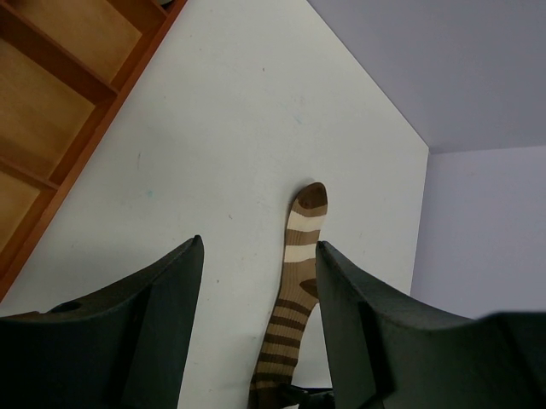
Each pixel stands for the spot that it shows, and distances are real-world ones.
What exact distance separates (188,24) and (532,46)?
0.49 metres

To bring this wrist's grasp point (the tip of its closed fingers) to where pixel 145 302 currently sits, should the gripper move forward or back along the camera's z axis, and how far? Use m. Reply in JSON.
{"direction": "back", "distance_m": 0.066}

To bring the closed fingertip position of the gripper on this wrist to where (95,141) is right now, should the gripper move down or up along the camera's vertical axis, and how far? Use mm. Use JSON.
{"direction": "up", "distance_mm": 65}

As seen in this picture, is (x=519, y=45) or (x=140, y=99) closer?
(x=140, y=99)

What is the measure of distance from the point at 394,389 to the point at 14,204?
272mm

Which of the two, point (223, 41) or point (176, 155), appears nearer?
point (176, 155)

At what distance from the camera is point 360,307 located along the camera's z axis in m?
0.08

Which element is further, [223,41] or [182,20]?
[223,41]

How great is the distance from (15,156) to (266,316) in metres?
0.33

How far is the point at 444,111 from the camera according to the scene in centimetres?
70.1

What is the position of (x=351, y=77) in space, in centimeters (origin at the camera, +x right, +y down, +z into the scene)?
(13.8, -22.6, 58.0)

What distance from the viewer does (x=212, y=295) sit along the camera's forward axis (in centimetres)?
38.0

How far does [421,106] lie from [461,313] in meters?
0.48

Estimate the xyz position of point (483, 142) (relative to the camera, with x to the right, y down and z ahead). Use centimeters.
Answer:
(50.6, -15.3, 79.1)

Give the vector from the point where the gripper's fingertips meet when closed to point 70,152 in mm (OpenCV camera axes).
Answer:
(-149, -59, 105)

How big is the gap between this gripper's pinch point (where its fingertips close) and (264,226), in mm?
289

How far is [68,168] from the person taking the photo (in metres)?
0.24

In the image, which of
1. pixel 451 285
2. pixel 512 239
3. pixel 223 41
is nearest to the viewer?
pixel 223 41

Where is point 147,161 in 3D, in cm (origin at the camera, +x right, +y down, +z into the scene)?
(-11.9, -4.3, 31.7)

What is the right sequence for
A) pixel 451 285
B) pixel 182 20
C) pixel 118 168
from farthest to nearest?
pixel 451 285 → pixel 182 20 → pixel 118 168

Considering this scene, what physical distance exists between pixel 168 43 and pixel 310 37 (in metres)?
0.25

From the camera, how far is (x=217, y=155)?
1.236 feet

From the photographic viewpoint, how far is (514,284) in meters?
0.71

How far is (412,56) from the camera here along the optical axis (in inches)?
22.17

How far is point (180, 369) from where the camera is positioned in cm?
11.6

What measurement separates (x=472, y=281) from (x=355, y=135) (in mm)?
469

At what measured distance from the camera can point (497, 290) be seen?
729 mm
